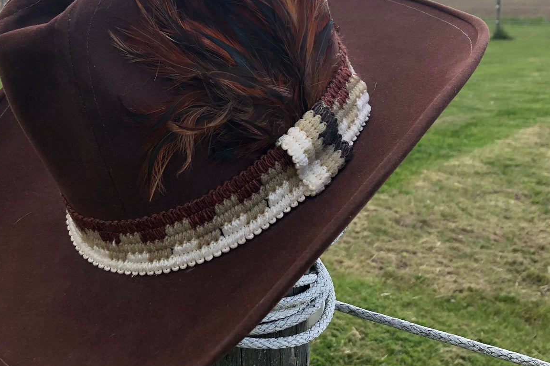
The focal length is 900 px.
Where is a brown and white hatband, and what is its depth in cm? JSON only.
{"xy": [236, 195], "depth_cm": 48.7}
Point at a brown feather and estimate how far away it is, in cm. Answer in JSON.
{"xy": [227, 48], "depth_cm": 48.0}
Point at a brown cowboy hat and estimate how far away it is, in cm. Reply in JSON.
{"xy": [176, 151], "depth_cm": 48.0}
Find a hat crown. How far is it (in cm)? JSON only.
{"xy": [100, 77], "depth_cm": 47.7}
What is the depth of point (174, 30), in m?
0.479
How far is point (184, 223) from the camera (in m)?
0.496
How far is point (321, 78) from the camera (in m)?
0.514
